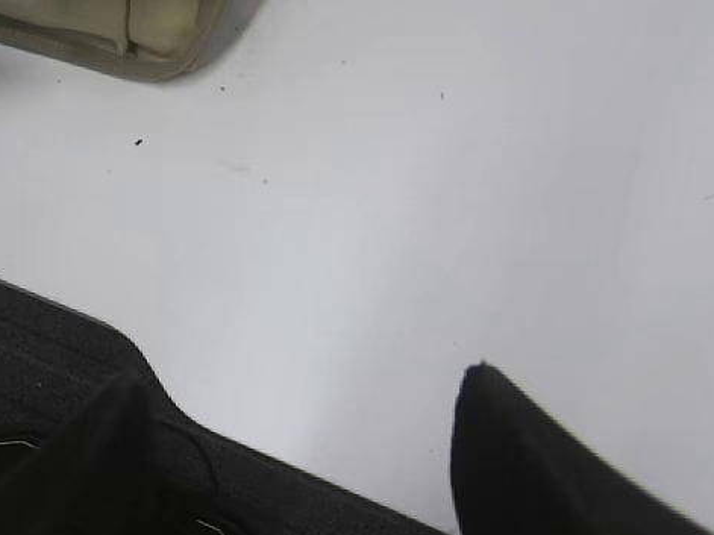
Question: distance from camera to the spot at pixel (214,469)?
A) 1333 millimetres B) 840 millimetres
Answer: B)

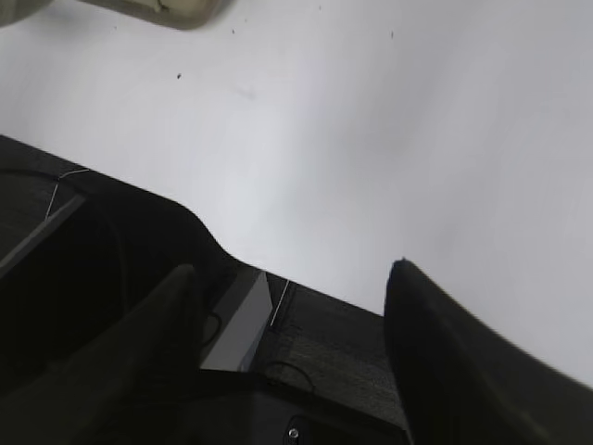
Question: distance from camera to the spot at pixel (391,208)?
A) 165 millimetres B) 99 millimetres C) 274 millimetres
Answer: C)

